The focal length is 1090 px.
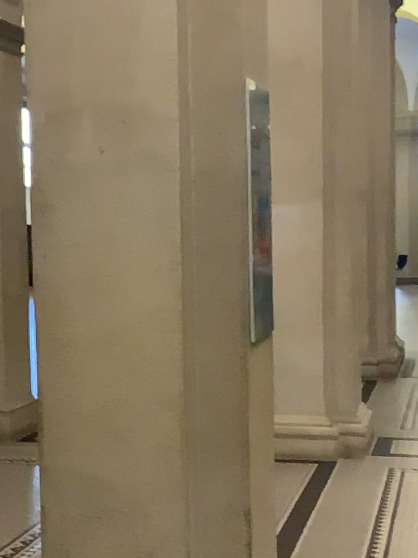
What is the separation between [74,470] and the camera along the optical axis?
3.71 m

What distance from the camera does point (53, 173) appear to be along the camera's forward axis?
3.65 meters

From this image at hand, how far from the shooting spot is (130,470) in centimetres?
367

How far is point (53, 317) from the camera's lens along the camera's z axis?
3.71m

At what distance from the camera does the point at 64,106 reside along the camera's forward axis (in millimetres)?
3648

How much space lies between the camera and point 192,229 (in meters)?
3.67

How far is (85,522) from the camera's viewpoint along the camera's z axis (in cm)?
371

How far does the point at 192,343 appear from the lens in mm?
3697
